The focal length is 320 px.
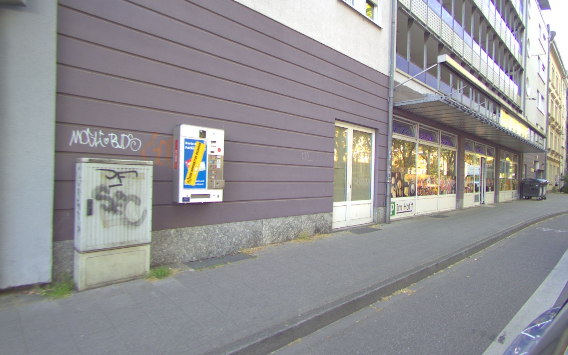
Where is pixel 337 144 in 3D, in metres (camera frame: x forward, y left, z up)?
(7.35, -1.25, 0.73)

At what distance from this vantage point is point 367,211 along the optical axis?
8.23 meters

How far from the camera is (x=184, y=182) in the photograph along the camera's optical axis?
4209 mm

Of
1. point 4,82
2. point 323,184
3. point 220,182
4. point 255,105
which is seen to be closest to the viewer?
point 4,82

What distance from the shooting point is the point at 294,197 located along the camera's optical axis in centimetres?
612

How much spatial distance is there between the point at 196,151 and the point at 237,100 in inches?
49.2

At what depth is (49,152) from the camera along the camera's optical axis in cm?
330

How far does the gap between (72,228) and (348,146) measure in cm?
577

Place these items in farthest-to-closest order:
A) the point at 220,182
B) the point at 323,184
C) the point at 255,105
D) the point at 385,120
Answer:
the point at 385,120, the point at 323,184, the point at 255,105, the point at 220,182

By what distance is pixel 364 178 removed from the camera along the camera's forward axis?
8.17 meters

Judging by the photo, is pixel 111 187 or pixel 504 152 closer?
pixel 111 187

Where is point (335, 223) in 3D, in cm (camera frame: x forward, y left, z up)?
(723, -118, -102)

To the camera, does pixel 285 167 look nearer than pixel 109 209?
No

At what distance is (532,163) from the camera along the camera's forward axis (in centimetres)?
2418

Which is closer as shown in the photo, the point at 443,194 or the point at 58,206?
the point at 58,206

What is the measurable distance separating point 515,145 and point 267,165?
766 inches

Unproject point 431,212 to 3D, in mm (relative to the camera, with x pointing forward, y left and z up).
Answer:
(10981, -5088, -1155)

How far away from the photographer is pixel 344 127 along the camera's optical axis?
24.7 feet

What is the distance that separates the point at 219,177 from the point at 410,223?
601cm

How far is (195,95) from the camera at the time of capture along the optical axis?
4.58 metres

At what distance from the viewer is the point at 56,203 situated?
3.42 meters

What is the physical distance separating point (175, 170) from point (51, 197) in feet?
4.76

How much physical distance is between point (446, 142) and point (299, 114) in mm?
10865
